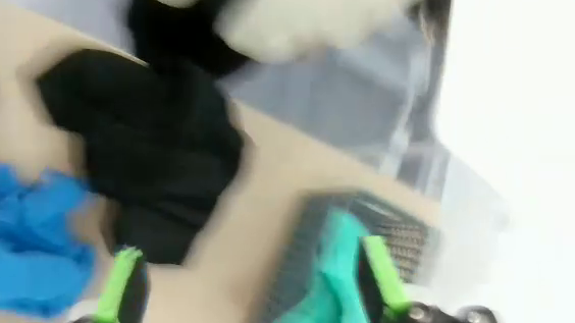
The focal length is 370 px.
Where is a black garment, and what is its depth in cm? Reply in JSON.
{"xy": [164, 145], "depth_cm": 45.7}
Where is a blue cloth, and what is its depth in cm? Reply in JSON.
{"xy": [6, 245], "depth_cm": 36.7}
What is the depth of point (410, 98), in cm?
196.4
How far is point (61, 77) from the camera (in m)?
0.436
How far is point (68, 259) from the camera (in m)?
0.411
